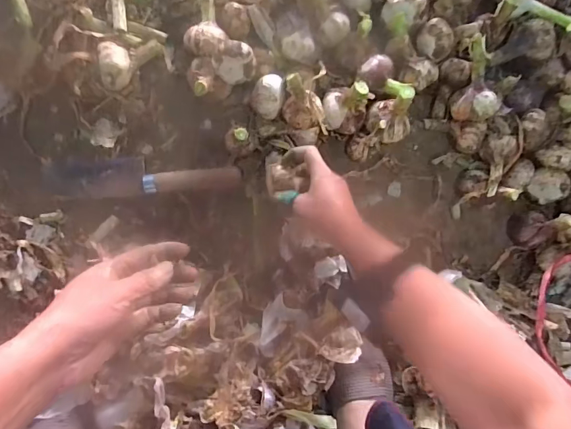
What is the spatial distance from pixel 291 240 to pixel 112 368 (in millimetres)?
270

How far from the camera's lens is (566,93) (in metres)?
0.51

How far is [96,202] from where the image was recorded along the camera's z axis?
19.29 inches

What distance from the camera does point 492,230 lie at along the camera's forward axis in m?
0.59

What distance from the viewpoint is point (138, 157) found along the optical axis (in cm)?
49.7

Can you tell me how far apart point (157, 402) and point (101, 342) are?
173mm

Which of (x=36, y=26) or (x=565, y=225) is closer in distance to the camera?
(x=36, y=26)

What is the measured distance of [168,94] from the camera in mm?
502

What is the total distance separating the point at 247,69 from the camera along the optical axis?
0.46m

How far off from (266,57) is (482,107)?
28.6 centimetres

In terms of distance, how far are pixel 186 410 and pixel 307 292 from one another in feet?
0.71

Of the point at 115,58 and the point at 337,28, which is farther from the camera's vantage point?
the point at 337,28

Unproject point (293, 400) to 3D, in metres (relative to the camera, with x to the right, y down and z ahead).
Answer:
(0.010, 0.231, 0.473)

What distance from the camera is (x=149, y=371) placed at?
1.533ft

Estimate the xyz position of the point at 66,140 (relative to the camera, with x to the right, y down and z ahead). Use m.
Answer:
(-0.278, -0.094, 0.485)

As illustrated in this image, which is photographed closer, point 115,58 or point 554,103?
point 115,58

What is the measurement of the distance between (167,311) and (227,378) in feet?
0.58

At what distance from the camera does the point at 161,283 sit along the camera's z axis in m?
0.31

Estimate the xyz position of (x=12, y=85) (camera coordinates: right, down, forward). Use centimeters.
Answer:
(-33.3, -15.7, 46.5)

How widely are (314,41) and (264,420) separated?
48.2 centimetres

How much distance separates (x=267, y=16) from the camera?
1.660 ft
